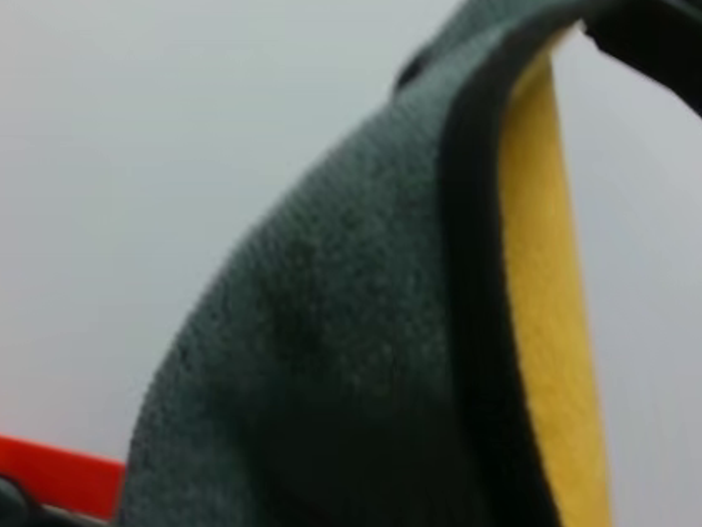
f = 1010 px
(1) Estimate depth: point [632, 431]. (in cm)
Solution: Approximately 76.2 cm.
(2) Estimate depth: point [692, 230]. (in cm)
Solution: Approximately 81.9 cm.
(3) Estimate depth: point [372, 10]. (in cm)
Solution: Approximately 61.8 cm.
(4) Estimate depth: point [345, 59]. (in cm)
Solution: Approximately 60.3 cm.
(5) Estimate depth: point [62, 266]. (in cm)
Solution: Approximately 48.3 cm.
(6) Estimate depth: point [681, 112]. (in cm)
Solution: Approximately 81.5 cm.
(7) Please give distance of point [345, 59] from point [692, 230]. (in cm)
Solution: ~35.7 cm
